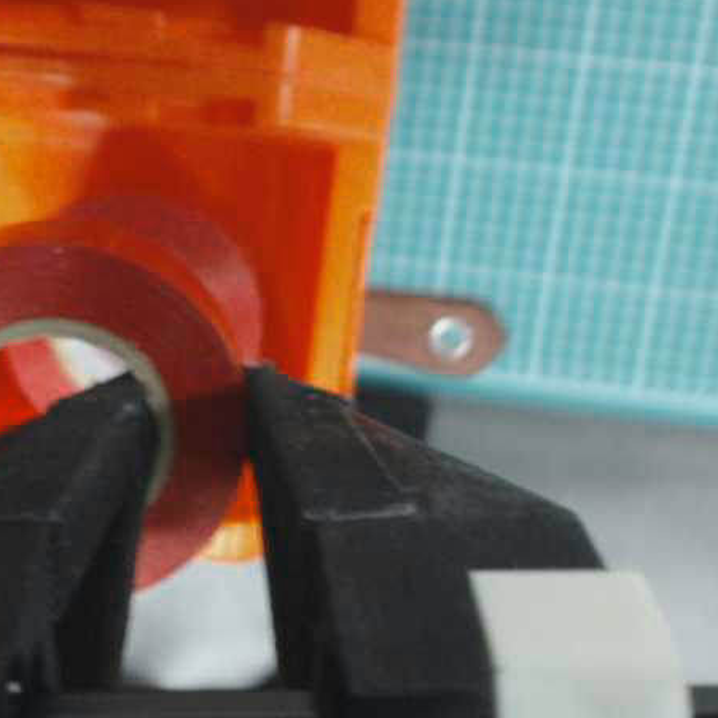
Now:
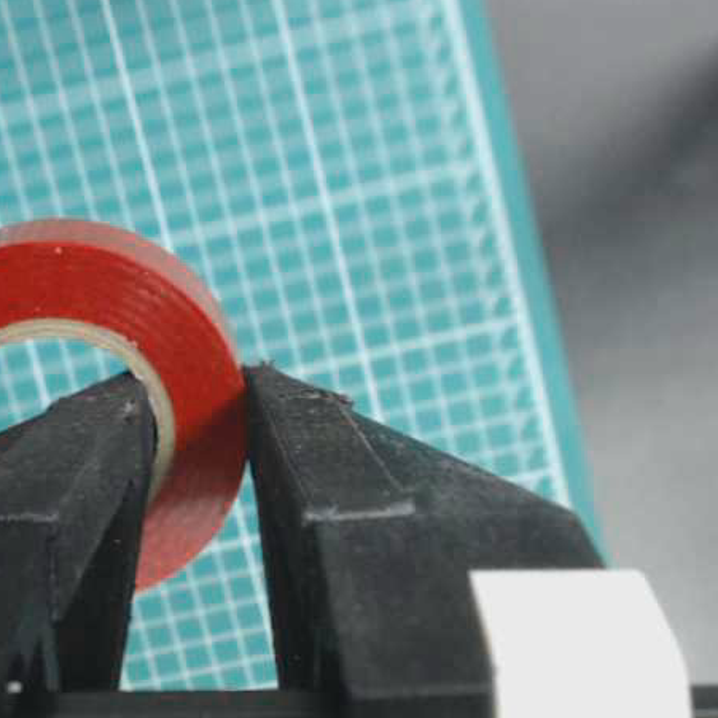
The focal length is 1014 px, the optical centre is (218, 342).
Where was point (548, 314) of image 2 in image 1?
out of view
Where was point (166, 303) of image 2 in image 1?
moved
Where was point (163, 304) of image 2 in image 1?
moved
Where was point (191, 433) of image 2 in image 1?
moved
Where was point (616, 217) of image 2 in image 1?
out of view
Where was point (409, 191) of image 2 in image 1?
out of view
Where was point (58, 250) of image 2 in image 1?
moved
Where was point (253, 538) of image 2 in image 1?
[678, 202]
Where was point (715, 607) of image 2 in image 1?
out of view
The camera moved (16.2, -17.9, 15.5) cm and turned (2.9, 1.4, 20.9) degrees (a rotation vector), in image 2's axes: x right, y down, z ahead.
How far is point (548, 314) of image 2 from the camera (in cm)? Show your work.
In image 1: out of view, so can't triangulate
Depth by eye ≈ 31.8 cm
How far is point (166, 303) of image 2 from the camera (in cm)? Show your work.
In image 1: it moved, so can't triangulate
Depth by eye ≈ 14.8 cm
